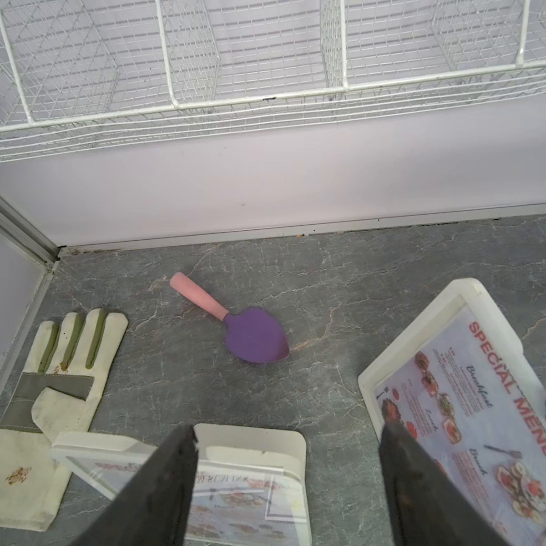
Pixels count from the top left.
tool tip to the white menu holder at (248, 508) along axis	0.060 m.
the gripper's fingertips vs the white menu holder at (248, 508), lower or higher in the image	Higher.
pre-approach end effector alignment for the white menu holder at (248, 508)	Left 0.023 m, down 0.154 m.
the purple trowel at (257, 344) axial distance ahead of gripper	0.280 m.
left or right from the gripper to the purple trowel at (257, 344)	Left.
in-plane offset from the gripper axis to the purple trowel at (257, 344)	Left 0.033 m, down 0.197 m.
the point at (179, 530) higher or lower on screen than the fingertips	Lower.
